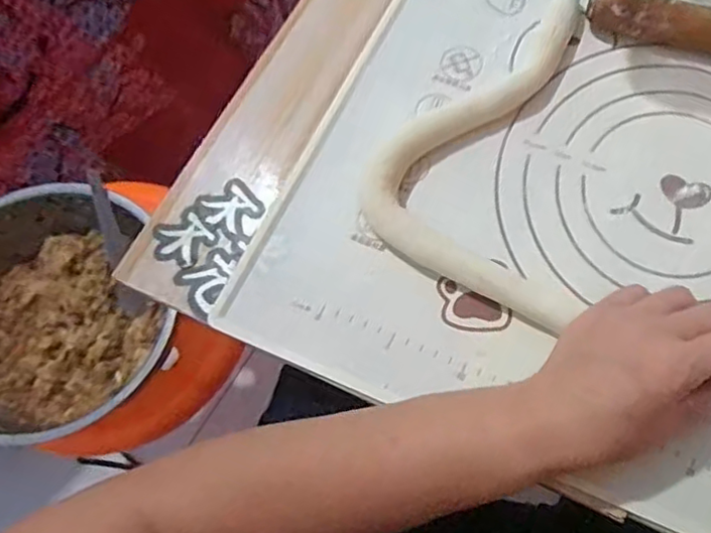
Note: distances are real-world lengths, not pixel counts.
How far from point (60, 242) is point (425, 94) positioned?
0.410m

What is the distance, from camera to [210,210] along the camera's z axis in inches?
17.68

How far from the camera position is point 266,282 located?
0.419m

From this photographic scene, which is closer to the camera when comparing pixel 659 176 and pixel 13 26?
pixel 659 176

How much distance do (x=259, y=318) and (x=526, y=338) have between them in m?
0.166

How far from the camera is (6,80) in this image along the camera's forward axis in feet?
2.408

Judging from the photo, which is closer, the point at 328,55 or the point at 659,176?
the point at 659,176

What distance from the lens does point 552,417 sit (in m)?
0.300

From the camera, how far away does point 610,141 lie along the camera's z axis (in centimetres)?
40.8

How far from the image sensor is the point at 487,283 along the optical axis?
389 millimetres

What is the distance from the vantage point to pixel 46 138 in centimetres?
80.3

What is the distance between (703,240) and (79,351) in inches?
21.65

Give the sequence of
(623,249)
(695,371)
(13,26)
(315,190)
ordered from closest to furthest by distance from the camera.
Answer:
(695,371)
(623,249)
(315,190)
(13,26)

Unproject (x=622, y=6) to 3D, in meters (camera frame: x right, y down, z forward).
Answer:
(0.186, -0.181, 0.414)

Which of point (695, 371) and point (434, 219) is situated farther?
point (434, 219)

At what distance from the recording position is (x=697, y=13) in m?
0.396

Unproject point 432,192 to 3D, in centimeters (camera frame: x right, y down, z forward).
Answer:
(5.4, -4.8, 41.6)

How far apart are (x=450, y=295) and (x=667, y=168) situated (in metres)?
0.170

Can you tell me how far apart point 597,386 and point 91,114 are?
28.55 inches

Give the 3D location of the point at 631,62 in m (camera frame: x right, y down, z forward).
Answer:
(0.197, -0.145, 0.422)

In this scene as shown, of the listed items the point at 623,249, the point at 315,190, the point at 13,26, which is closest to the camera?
the point at 623,249

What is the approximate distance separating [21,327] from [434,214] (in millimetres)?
449

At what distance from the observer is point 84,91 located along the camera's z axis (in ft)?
2.668
